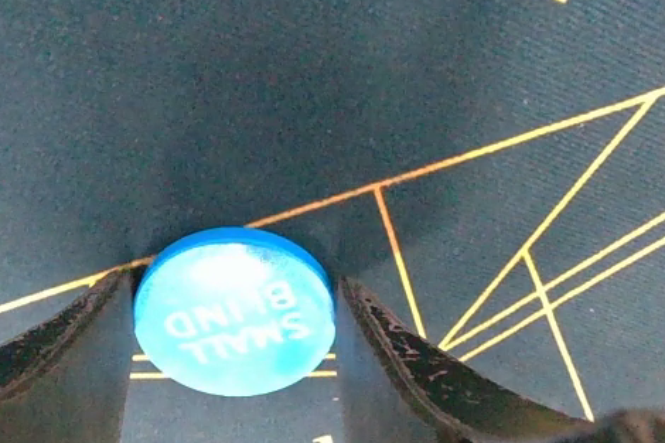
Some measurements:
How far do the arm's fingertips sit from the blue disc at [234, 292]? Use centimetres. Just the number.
0.5
